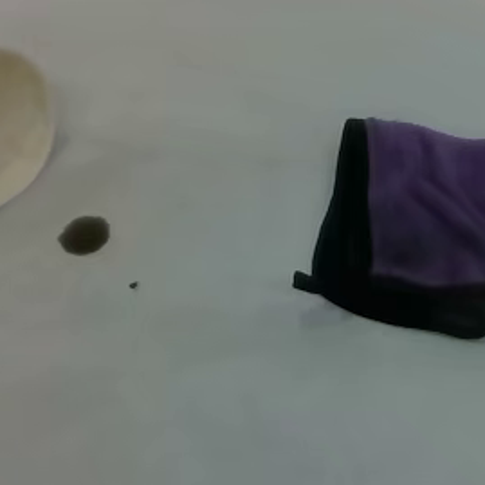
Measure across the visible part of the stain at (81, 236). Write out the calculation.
Real size ~ 2.6 cm
Endpoints: (60, 236), (109, 236)
Size in pixels = 109 - 60 = 49 px
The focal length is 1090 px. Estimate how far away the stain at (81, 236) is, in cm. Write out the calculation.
Distance from the camera = focal length * real size / size in pixels = 1090 * 2.6 / 49 = 57.8 cm
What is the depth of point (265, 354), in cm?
55.8
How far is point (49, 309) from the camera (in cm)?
57.1
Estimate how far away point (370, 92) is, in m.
0.653
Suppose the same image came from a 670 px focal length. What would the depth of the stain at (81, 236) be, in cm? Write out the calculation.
Distance from the camera = focal length * real size / size in pixels = 670 * 2.6 / 49 = 35.6 cm
